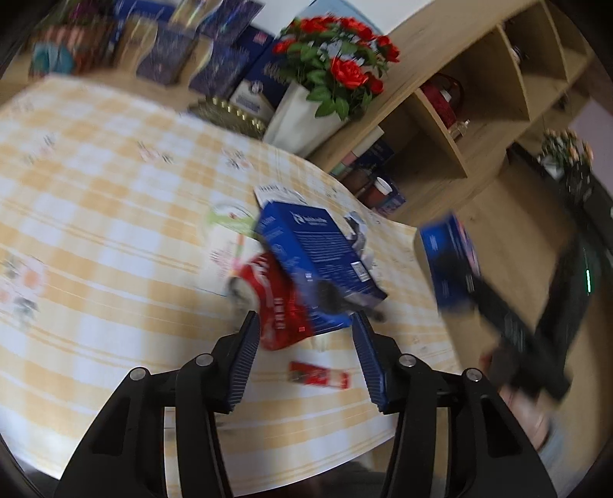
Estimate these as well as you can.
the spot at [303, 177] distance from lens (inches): 21
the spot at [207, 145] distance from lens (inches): 14
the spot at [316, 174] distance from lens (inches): 22
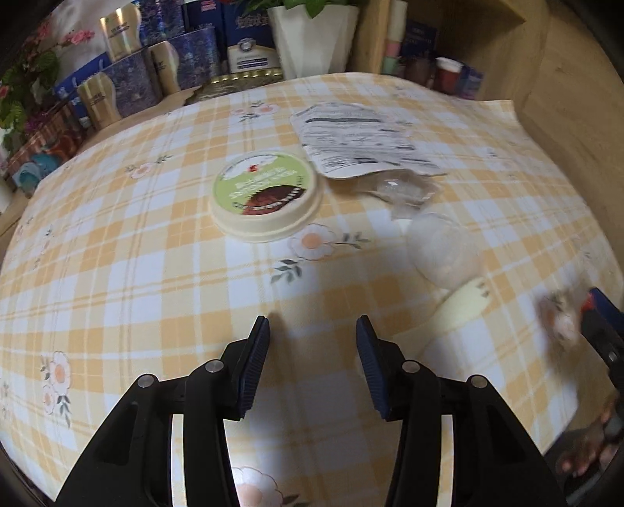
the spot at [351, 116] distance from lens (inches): 8
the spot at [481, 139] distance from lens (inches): 11
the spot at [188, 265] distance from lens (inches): 6
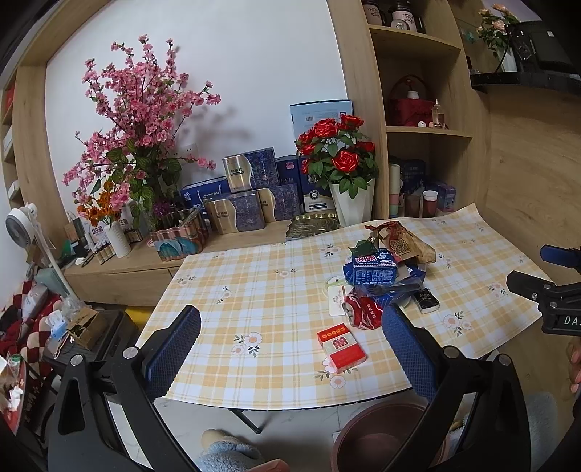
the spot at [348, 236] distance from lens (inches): 29
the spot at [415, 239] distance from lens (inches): 18
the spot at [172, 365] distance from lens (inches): 3
